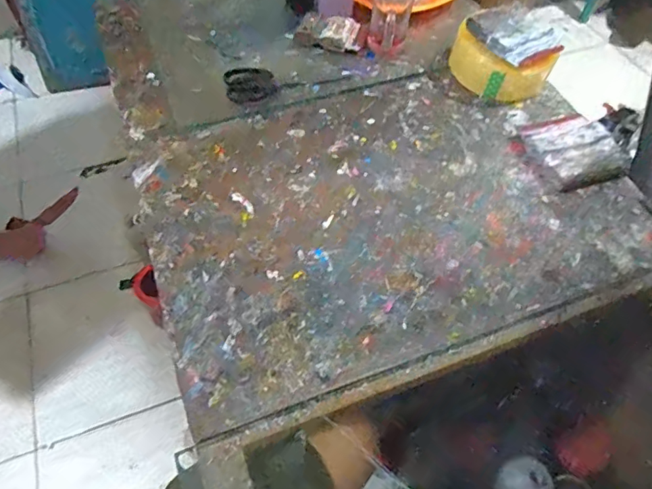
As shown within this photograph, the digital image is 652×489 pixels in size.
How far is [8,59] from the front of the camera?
5.426ft

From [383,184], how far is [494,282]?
187mm

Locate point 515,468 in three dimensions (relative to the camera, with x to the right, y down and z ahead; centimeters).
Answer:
(32.9, 38.8, 83.5)

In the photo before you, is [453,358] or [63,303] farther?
[63,303]

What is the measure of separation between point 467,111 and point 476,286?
0.967 feet

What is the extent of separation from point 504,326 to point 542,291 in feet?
0.22

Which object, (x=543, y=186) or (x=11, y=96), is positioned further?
(x=11, y=96)

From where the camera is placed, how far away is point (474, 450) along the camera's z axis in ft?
2.77

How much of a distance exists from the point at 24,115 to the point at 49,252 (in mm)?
570

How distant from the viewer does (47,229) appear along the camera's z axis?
4.156 ft

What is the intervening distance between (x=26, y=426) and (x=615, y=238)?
3.741ft

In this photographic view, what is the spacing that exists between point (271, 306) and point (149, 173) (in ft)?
0.82

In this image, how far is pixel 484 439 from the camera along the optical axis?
0.85 metres

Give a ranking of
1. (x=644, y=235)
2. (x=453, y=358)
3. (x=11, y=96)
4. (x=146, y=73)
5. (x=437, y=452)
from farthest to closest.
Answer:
(x=11, y=96)
(x=437, y=452)
(x=146, y=73)
(x=644, y=235)
(x=453, y=358)

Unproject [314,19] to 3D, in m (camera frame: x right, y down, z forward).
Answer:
(-0.019, -0.362, 0.783)

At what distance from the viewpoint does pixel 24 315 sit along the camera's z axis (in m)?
1.17

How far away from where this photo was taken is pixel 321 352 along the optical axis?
1.645 ft

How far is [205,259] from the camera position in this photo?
55.8 cm

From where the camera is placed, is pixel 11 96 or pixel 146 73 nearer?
pixel 146 73

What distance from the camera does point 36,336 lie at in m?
1.16

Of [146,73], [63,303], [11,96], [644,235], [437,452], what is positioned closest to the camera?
[644,235]

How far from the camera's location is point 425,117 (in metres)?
0.71

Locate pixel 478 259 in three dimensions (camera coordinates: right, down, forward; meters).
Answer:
(0.181, 0.018, 0.576)
